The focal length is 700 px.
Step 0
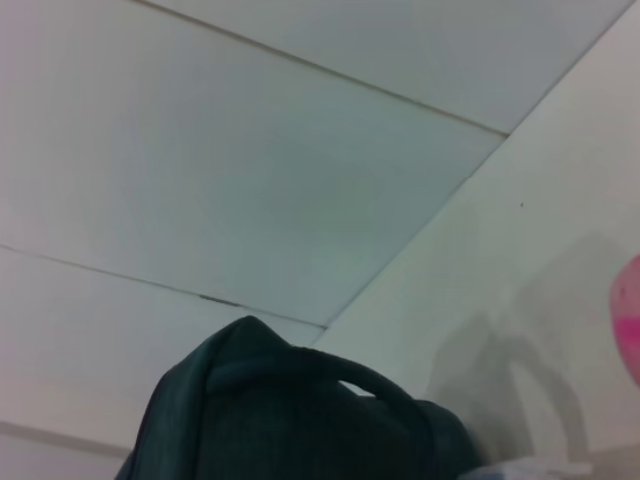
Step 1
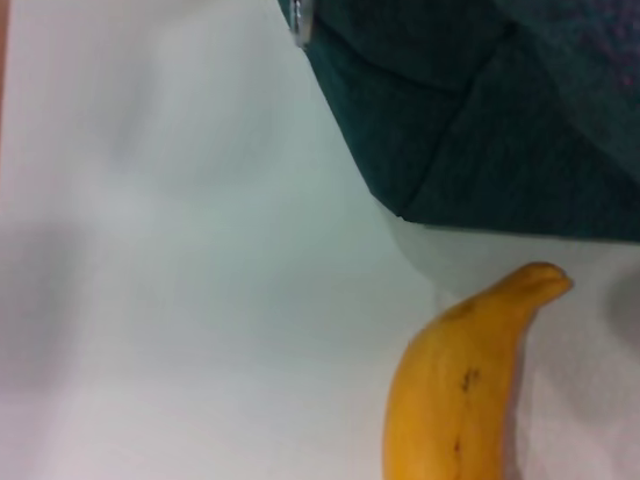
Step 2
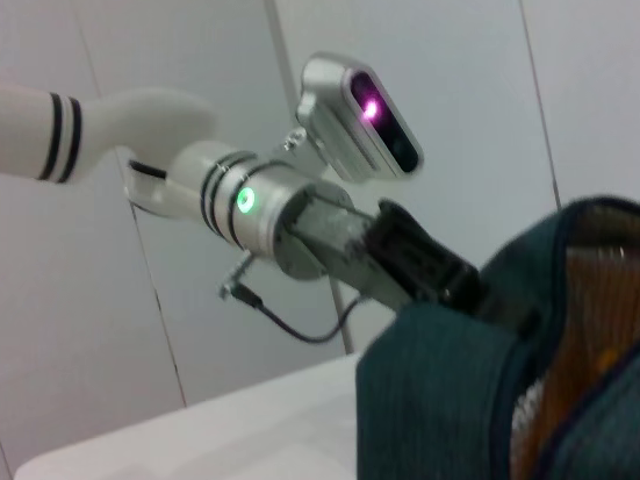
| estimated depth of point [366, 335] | 1517 mm |
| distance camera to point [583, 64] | 635 mm |
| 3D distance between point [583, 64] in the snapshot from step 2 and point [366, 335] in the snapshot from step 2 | 966 mm |
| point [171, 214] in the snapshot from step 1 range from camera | 317 mm |
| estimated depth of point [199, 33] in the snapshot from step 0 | 458 mm |
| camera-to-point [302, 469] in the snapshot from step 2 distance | 562 mm |
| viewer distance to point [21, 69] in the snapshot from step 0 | 503 mm |
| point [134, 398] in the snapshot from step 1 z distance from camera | 300 mm |
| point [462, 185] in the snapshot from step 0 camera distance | 561 mm |
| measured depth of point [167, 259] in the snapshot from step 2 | 1537 mm |
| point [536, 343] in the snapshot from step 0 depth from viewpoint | 386 mm |
